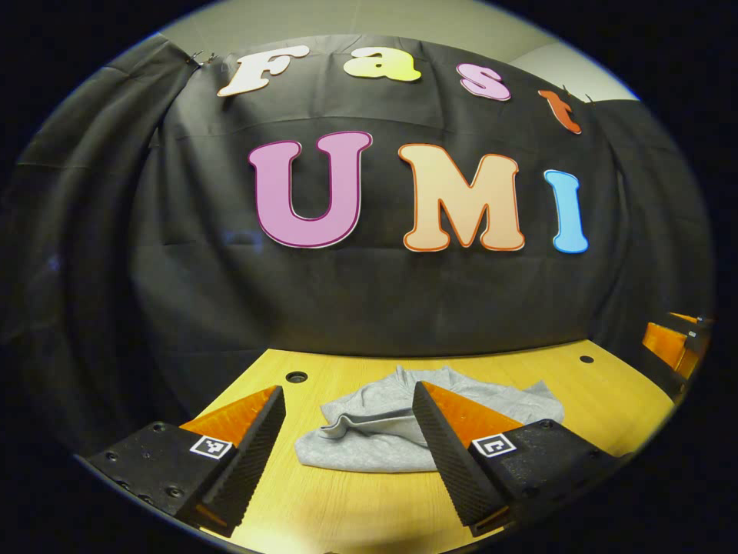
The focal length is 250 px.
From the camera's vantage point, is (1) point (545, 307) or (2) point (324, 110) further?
(1) point (545, 307)

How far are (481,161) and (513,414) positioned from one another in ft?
2.12

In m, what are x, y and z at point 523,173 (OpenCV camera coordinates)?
(0.445, -0.331, 0.541)

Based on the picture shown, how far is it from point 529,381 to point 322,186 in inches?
28.88

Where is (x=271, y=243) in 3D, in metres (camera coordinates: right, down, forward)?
(-0.226, -0.090, 0.538)

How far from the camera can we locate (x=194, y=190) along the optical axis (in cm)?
48.7

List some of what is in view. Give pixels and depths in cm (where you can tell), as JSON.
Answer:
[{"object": "black cloth wall", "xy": [357, 307], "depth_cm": 58.2}, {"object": "tabletop", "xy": [595, 399]}, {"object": "garment", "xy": [380, 426], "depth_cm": 29.6}]

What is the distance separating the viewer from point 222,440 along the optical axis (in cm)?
5.9

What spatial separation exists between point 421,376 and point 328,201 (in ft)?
1.65

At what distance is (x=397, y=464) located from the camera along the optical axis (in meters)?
0.23

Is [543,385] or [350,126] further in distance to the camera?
[350,126]

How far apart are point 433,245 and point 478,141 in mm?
364

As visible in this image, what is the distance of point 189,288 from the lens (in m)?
0.52

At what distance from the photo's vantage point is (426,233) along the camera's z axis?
21.87 inches

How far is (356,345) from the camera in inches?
23.94

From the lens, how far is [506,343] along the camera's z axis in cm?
61.3

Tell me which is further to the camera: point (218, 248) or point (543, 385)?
point (218, 248)

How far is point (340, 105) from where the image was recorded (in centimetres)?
48.6
